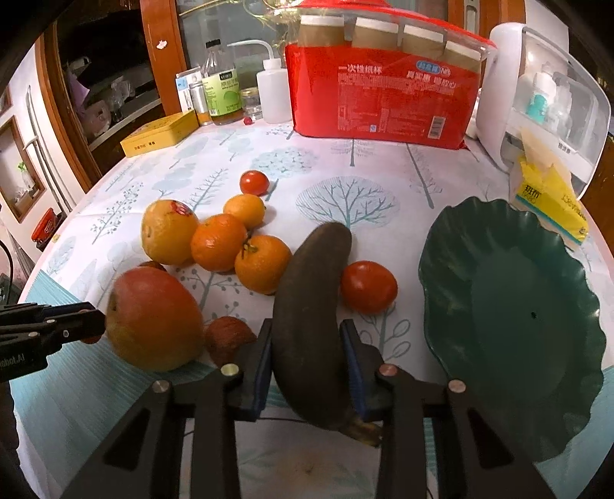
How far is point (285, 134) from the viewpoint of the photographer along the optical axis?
0.335 m

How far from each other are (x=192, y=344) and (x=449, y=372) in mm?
145

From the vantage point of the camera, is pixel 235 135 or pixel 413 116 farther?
pixel 235 135

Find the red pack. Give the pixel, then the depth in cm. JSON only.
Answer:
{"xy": [384, 96], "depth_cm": 24.1}

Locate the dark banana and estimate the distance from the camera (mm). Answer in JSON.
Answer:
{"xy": [312, 323], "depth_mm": 103}

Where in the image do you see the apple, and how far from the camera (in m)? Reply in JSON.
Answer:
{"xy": [154, 317], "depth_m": 0.102}

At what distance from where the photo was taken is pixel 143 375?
0.125 meters

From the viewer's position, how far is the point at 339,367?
0.308 ft

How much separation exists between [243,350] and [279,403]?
53mm

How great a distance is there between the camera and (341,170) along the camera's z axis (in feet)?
0.842

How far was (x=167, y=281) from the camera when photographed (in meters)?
0.120

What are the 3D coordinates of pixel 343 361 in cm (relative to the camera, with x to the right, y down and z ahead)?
(1.6, 4.3, 9.8)

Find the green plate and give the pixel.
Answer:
[510, 338]

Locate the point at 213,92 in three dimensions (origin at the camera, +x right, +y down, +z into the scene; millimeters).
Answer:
(-187, -339, 344)

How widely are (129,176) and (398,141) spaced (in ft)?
1.548

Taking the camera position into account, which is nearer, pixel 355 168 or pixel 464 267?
pixel 464 267

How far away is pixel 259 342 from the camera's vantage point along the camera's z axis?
9.6cm

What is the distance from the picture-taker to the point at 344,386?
90 millimetres

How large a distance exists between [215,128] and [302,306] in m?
0.458

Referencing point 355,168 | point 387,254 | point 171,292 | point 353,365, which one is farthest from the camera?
point 355,168

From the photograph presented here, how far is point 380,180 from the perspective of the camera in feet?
0.792
